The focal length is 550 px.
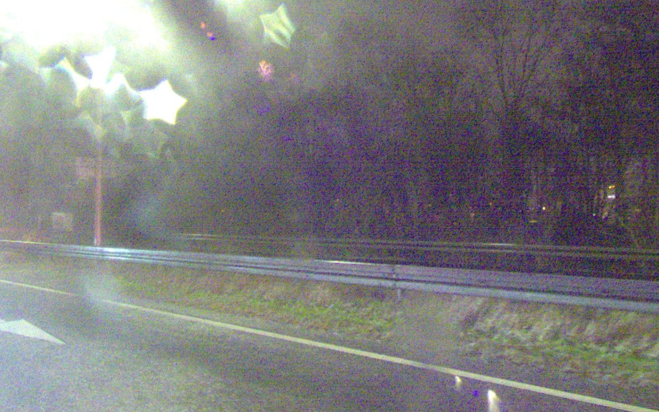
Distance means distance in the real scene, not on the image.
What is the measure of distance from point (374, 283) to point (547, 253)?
1010 centimetres

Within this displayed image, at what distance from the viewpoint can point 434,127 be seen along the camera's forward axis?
2279 centimetres

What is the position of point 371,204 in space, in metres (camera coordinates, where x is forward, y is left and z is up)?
(24.65, -1.91, 0.08)

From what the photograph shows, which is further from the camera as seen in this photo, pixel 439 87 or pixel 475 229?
pixel 439 87

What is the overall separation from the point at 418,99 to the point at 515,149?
62.0ft

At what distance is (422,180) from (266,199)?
115 ft

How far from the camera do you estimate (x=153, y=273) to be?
11752 millimetres

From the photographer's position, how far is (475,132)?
1012 inches

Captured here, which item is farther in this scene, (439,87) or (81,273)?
(439,87)

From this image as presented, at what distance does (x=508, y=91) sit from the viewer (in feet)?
135

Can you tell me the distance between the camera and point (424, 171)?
23751 millimetres

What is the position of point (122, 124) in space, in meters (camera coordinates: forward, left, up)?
(49.98, 18.71, 7.16)

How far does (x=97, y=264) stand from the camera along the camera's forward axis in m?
13.0

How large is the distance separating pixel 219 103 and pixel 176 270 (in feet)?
97.6

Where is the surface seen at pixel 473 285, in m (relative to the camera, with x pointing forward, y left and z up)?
(6.50, -1.71, -0.91)

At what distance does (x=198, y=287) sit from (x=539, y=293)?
597 centimetres

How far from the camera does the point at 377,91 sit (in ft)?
81.2

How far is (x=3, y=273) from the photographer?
14.0 meters

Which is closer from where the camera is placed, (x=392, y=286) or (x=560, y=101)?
(x=392, y=286)

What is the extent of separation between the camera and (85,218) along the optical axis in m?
44.9

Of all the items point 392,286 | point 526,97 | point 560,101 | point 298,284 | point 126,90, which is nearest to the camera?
point 392,286

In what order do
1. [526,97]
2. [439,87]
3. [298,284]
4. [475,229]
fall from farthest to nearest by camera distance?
[526,97], [439,87], [475,229], [298,284]

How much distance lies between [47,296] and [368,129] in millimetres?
17165
